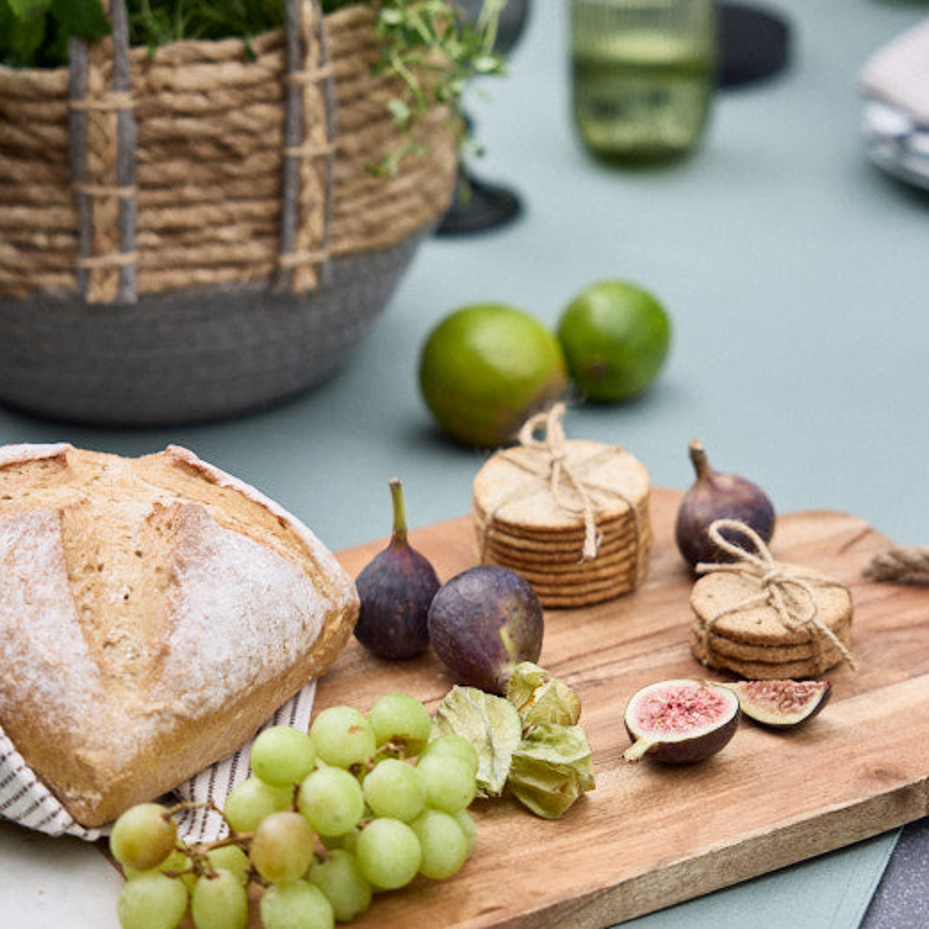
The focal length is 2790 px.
the whole purple fig at column 396, row 592 z distance from camera ... 38.6 inches
the bunch of green grapes at column 307, row 830 depth ... 33.2 inches
the spot at column 790, row 546 to the round cracker at column 534, row 494 straight line ... 3.9 inches
distant one of the round cracker at column 534, row 494, the green glass tumbler at column 642, row 56 ... The green glass tumbler
depth of the twine bow at column 771, row 583 ... 38.5 inches
depth to the spot at column 790, row 546 ... 41.3 inches
